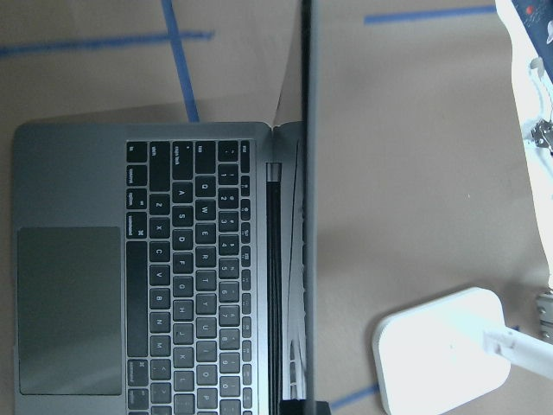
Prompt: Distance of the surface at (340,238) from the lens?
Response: Approximately 427 mm.

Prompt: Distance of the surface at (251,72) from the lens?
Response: Approximately 398 mm.

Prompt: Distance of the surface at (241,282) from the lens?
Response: Approximately 312 mm.

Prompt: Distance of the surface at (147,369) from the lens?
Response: Approximately 309 mm.

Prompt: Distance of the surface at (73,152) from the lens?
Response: Approximately 320 mm.

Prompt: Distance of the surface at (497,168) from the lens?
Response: Approximately 499 mm.

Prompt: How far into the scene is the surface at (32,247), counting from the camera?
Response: The surface at (32,247) sits about 316 mm away.

